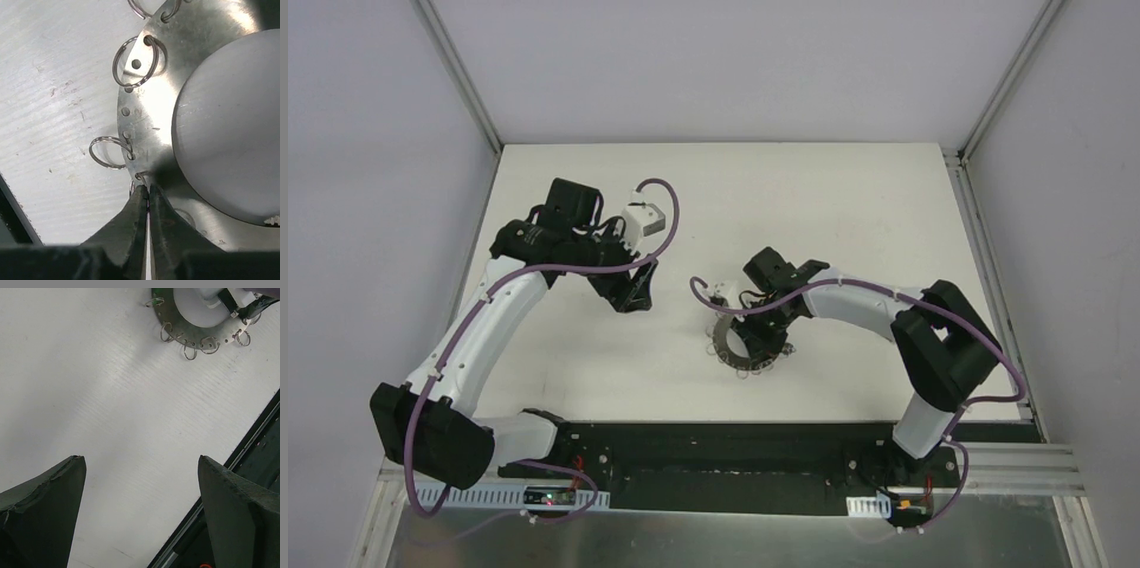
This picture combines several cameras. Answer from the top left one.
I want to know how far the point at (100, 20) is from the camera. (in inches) 5.4 inches.
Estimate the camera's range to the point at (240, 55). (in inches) 4.8 inches.
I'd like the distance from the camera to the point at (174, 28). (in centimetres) 12.5 centimetres.
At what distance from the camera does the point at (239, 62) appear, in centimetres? 12.2 centimetres.
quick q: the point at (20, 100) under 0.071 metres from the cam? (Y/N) N.
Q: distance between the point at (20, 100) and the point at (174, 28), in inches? 3.7 inches.
